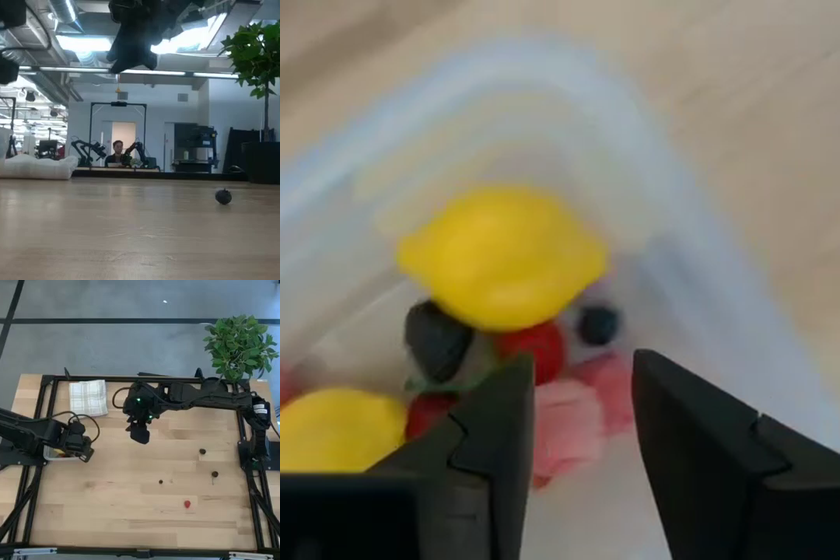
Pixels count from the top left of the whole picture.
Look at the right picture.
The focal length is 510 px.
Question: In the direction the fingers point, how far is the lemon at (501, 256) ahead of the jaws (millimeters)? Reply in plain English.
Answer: Moving straight along its axis, the tool tip reaches the level of the lemon at (501, 256) after 40 mm.

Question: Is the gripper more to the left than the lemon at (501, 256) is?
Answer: No.

